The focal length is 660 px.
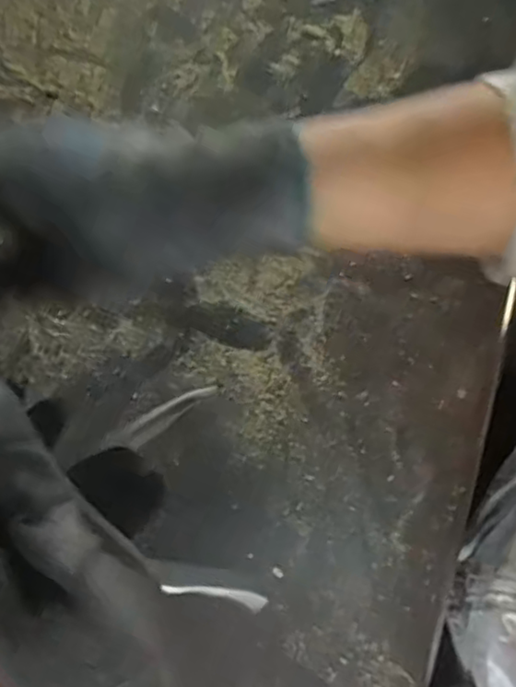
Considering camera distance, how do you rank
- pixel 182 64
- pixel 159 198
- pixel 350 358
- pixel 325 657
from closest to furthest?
1. pixel 159 198
2. pixel 325 657
3. pixel 350 358
4. pixel 182 64

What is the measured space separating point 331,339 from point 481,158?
13.0 centimetres

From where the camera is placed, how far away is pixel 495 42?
0.413 metres

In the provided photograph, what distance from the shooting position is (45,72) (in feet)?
1.318

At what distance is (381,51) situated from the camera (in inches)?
16.10

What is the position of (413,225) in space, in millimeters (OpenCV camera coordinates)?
(64, -47, 279)

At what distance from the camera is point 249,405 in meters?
0.354

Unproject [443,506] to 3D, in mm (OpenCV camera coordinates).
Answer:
(96, 86, 341)

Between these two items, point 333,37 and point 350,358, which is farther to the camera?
point 333,37

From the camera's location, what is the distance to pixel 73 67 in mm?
403

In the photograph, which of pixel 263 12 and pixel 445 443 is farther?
pixel 263 12

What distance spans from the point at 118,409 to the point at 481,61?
0.967ft

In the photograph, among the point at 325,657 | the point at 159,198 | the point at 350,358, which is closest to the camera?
the point at 159,198

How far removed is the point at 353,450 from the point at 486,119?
0.555 feet

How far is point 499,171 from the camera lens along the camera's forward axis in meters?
0.272

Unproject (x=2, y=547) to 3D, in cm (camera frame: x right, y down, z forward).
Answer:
(-8.3, 6.7, 21.1)

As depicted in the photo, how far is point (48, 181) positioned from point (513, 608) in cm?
29.1

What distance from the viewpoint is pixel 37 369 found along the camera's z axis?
357 mm

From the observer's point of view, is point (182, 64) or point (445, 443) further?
point (182, 64)

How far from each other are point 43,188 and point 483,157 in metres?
0.171

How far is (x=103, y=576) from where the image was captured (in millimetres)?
204

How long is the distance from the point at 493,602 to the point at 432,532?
0.159ft

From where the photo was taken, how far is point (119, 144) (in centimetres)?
26.9
